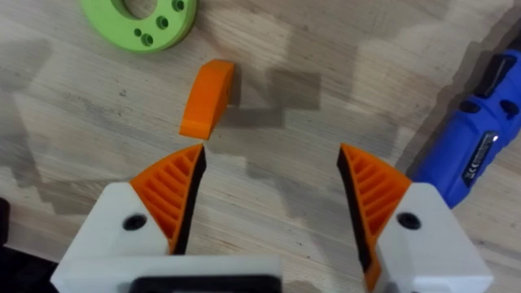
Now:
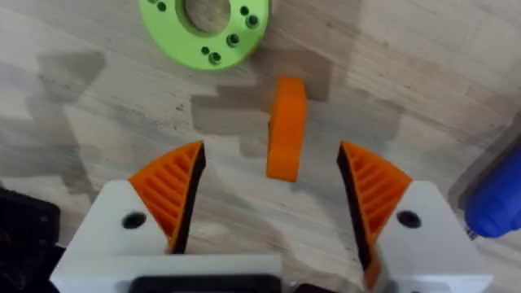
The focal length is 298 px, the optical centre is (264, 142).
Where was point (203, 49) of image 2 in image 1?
[136, 30]
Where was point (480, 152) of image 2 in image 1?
[412, 134]
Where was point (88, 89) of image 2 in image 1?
[36, 76]
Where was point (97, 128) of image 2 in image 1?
[45, 115]
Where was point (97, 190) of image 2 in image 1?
[49, 183]
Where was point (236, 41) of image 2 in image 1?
[166, 24]
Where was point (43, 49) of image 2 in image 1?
out of view
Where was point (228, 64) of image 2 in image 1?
[160, 45]
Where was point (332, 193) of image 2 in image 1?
[276, 181]
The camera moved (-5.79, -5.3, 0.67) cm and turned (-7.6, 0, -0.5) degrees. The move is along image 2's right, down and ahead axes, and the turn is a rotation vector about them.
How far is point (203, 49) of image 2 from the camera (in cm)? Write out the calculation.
Same point in image 1: (136, 30)
Lens distortion: small
With the camera's turn undone = (136, 30) rotated by (7.6, 0, 0.5) degrees = (129, -19)
Parallax in x = 129 − 203 = -74 px
Pixels from centre = 129 − 264 = -135 px
Depth = (focal length × move right − pixels from centre × move ahead) ÷ parallax = (298 × (-5.79) − (-135) × 0.67) ÷ (-74) = (-1725.42 − (-90.45)) ÷ (-74) = -1634.97 ÷ (-74) = 22.1 cm
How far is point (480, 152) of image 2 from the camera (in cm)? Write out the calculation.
Same point in image 1: (412, 134)
Lens distortion: small
With the camera's turn undone = (412, 134) rotated by (7.6, 0, 0.5) degrees = (414, 95)
Parallax in x = 414 − 480 = -66 px
Pixels from centre = 414 − 264 = 150 px
Depth = (focal length × move right − pixels from centre × move ahead) ÷ parallax = (298 × (-5.79) − 150 × 0.67) ÷ (-66) = (-1725.42 − 100.5) ÷ (-66) = -1825.92 ÷ (-66) = 27.7 cm
